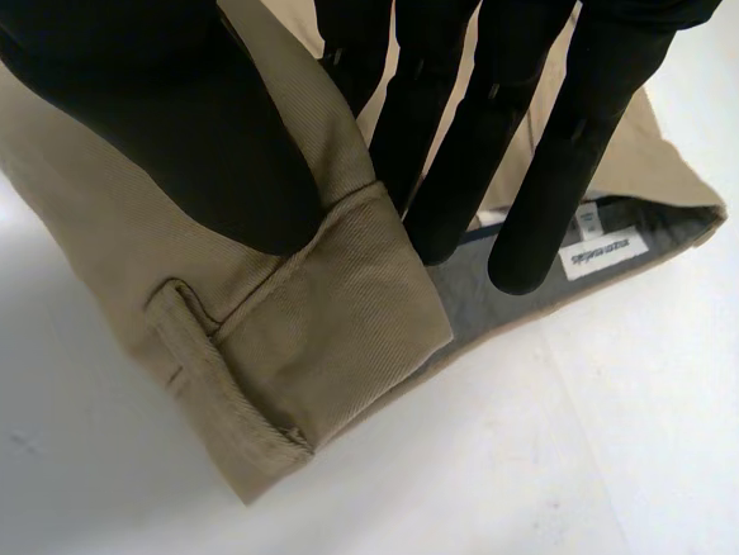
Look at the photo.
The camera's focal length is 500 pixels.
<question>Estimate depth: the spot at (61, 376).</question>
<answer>roughly 13.8 centimeters</answer>
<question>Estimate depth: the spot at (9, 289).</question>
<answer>roughly 13.7 centimeters</answer>
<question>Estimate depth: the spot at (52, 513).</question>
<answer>roughly 13.0 centimeters</answer>
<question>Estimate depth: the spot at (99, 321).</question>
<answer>roughly 14.6 centimeters</answer>
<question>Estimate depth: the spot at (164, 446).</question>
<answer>roughly 14.6 centimeters</answer>
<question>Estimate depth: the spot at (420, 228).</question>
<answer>roughly 13.9 centimeters</answer>
